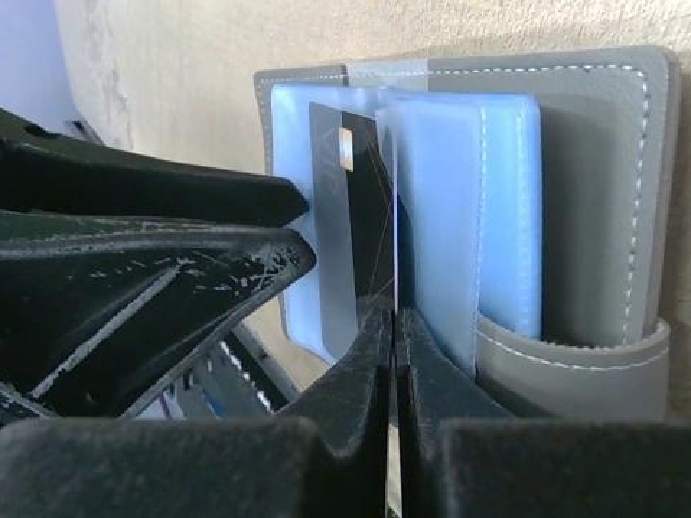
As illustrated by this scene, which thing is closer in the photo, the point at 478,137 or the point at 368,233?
the point at 478,137

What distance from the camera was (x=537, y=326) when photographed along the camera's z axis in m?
0.099

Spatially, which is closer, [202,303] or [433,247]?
[433,247]

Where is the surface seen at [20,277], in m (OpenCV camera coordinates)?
(-0.077, 0.004, 0.142)

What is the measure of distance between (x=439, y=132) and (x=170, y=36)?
22.3 centimetres

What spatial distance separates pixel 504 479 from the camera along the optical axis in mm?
31

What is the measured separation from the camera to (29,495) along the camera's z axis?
0.111 ft

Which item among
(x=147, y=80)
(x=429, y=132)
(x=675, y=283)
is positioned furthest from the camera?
(x=147, y=80)

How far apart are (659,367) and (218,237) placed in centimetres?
10.7

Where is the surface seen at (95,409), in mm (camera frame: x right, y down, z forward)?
(-68, 41, 161)

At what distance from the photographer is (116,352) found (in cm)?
15.9

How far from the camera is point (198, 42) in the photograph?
261 mm

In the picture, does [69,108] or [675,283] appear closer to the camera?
[675,283]

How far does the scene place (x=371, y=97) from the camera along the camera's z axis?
14.5 centimetres

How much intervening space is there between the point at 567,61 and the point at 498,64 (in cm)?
1.7

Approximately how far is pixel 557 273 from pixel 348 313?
81mm

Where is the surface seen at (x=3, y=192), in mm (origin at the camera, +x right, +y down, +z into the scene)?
(-99, -19, 173)

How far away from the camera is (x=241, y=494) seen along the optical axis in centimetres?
3.2

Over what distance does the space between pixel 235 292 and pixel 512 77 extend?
3.71 inches

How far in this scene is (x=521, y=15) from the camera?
0.350 feet

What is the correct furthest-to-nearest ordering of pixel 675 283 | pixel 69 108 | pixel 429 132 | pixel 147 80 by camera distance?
pixel 69 108 > pixel 147 80 > pixel 429 132 > pixel 675 283

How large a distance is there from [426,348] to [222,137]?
0.183 meters

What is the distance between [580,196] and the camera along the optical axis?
0.098m
